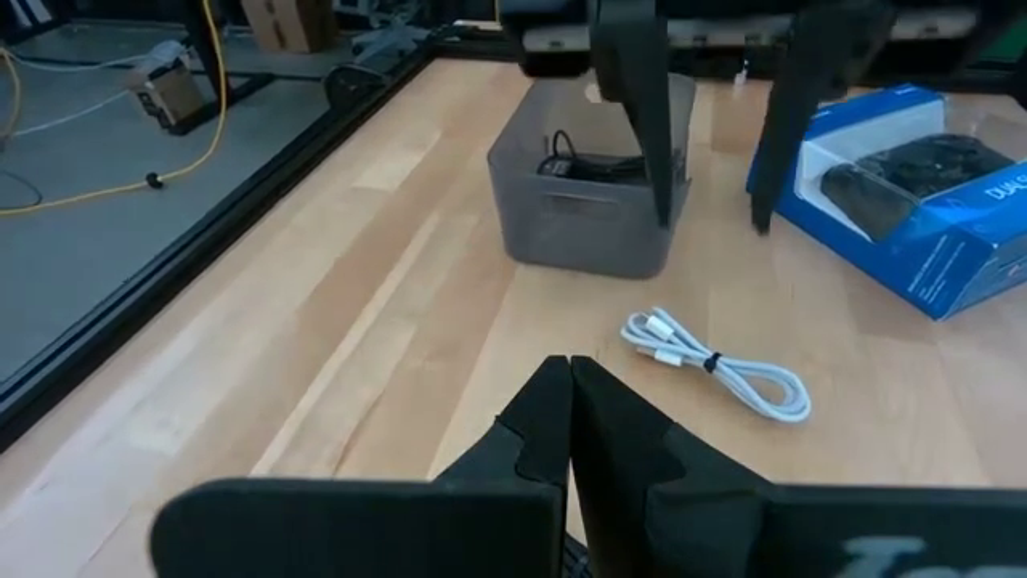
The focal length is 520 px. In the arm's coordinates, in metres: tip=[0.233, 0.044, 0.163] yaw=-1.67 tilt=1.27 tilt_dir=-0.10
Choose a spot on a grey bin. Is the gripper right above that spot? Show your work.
Grey bin: at (588, 203)
Where the gripper would land: below the picture
Gap right in the picture ≈ 0.037 m
Gap up in the picture ≈ 0.239 m
Picture right, in the arm's axes = (cos(yaw), sin(yaw)) = (cos(-1.67), sin(-1.67)) = (-0.099, -0.995)
Picture up, in the arm's axes = (-sin(yaw), cos(yaw)) = (0.995, -0.099)
Move = gap right · picture right + gap up · picture up = 0.037 · (-0.099, -0.995) + 0.239 · (0.995, -0.099) = (0.234, -0.060) m
Target = tip + move = (0.233, 0.044) + (0.234, -0.060) = (0.467, -0.016) m
Length of the move = √(0.234² + (-0.060)²) = 0.242 m
Lined up (within 0.02 m)? 0.242 ≥ 0.02, so no
